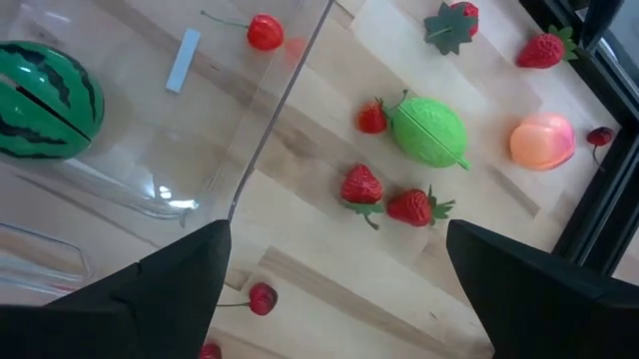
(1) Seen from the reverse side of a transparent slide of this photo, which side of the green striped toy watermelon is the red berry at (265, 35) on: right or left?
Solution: Left
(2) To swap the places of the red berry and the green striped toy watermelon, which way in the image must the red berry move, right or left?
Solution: Left
